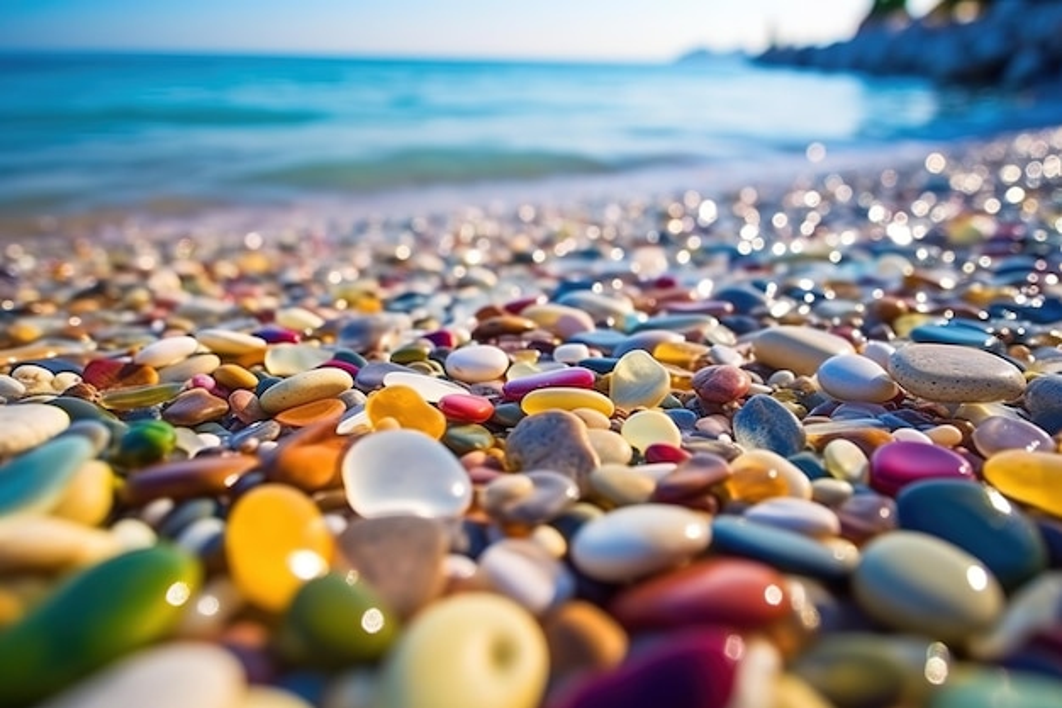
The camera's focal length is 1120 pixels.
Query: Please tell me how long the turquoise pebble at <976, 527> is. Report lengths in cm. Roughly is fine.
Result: Looks like 3 cm.
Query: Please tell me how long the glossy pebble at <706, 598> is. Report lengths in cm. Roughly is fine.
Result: Looks like 3 cm.
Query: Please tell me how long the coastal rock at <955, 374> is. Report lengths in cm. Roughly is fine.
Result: Looks like 3 cm.
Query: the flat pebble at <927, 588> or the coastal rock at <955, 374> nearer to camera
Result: The flat pebble sits closer.
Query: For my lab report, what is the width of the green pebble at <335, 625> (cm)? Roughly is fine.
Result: It's about 2 cm across.
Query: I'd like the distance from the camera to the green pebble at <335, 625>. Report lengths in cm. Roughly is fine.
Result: That's 18 cm.
